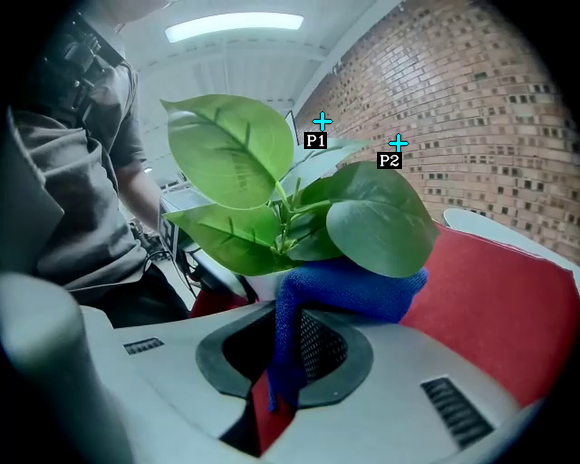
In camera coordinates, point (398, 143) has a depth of 105.1 cm.
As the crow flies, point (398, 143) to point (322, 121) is 161.4 cm.
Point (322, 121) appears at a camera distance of 210.2 cm.
